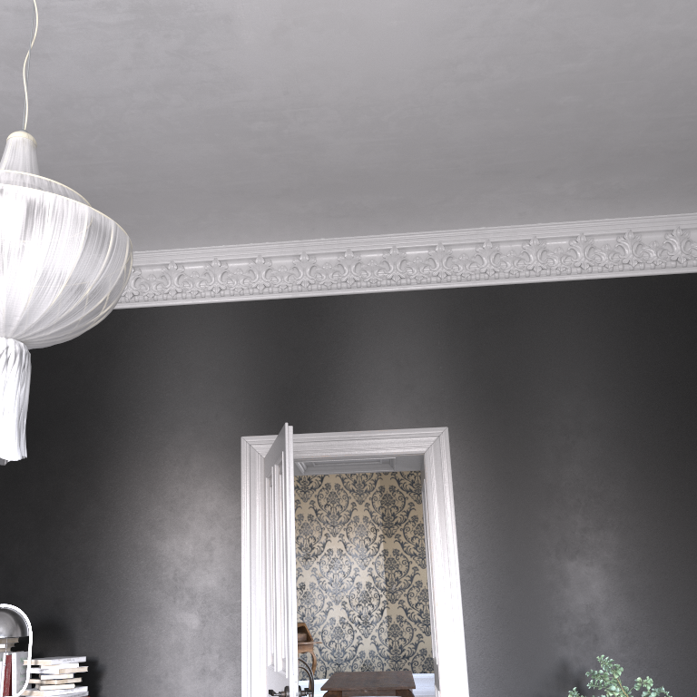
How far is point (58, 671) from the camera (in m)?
4.916
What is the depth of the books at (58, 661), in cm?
492.8
